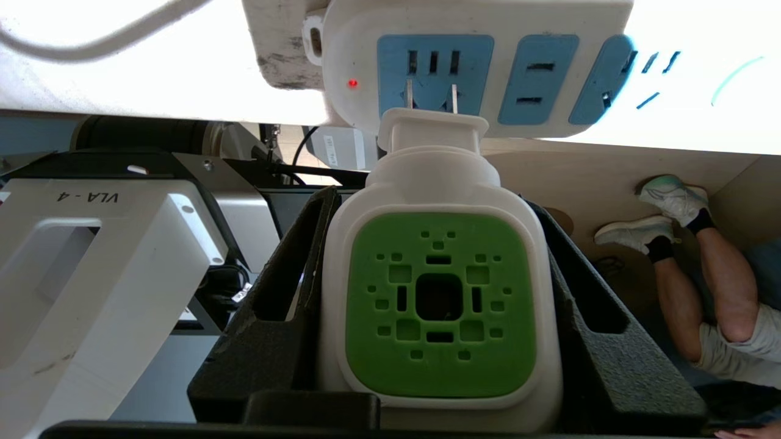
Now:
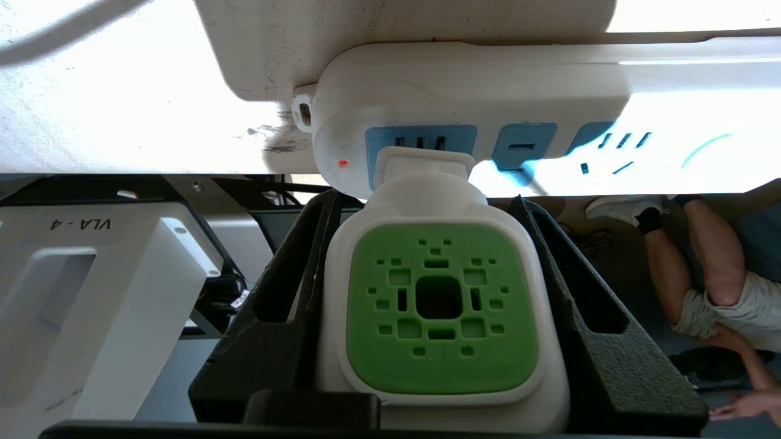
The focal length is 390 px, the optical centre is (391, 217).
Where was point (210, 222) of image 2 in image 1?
[219, 200]
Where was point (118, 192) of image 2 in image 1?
[128, 167]
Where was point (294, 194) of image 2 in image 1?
[301, 175]
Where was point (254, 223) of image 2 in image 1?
[262, 202]
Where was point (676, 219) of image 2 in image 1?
[688, 249]
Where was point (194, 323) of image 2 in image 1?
[193, 316]
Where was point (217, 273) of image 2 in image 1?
[221, 261]
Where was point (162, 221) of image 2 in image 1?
[170, 197]
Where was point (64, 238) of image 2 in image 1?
[70, 209]
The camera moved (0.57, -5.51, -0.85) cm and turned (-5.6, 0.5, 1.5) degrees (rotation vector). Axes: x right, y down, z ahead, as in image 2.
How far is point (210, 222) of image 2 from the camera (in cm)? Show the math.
Same point in image 1: (219, 200)
Lens distortion: small
Corrected for the turn = (219, 200) rotated by (5.6, -0.5, -1.5) degrees = (213, 166)
Shift in y = 166 - 222 = -56 px
Pixels from centre = 166 - 217 = -51 px
Depth = (focal length × move down - pixels from centre × move ahead) / shift = (390 × (-5.51) - (-51) × (-0.85)) / (-56) = (-2148.9 - 43.35) / (-56) = -2192.25 / (-56) = 39.1 cm
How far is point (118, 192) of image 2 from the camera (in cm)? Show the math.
Same point in image 1: (128, 167)
Lens distortion: small
Corrected for the turn = (128, 167) rotated by (5.6, -0.5, -1.5) degrees = (117, 134)
Shift in y = 134 - 192 = -58 px
Pixels from centre = 134 - 217 = -83 px
Depth = (focal length × move down - pixels from centre × move ahead) / shift = (390 × (-5.51) - (-83) × (-0.85)) / (-58) = (-2148.9 - 70.55) / (-58) = -2219.45 / (-58) = 38.3 cm
